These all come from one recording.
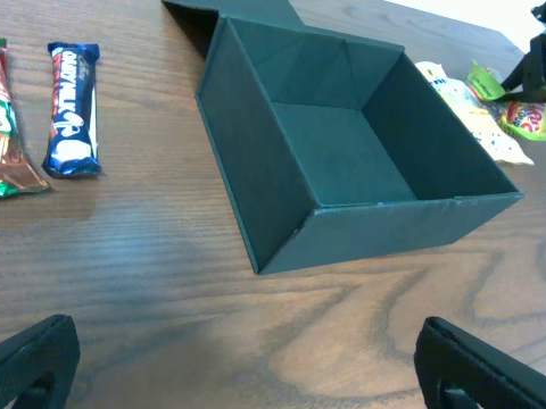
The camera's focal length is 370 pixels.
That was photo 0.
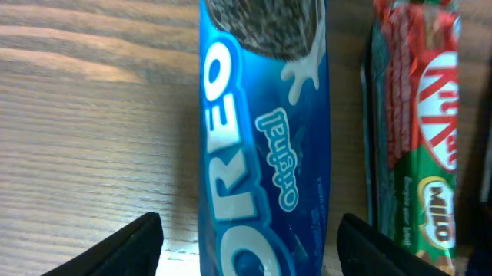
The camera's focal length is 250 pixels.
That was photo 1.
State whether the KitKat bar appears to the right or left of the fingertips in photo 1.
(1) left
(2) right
2
